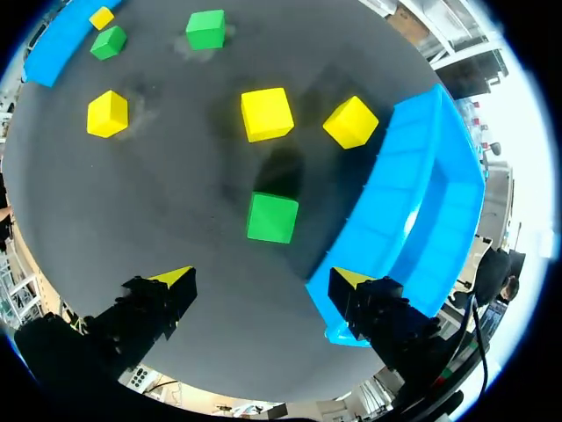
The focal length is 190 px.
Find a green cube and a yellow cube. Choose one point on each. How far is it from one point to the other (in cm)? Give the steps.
Green cube: at (272, 217), depth ≈ 11.7 cm
Yellow cube: at (352, 123), depth ≈ 11.6 cm
Gap in the image plane ≈ 8.9 cm
Depth gap = 11.7 - 11.6 = 0.1 cm
Straight-line distance = sqrt(gap in the image plane^2 + depth gap^2) = sqrt(8.9^2 + 0.1^2) = 8.9 cm
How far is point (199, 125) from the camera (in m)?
0.132
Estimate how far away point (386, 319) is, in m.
0.048
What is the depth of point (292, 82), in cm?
13.4
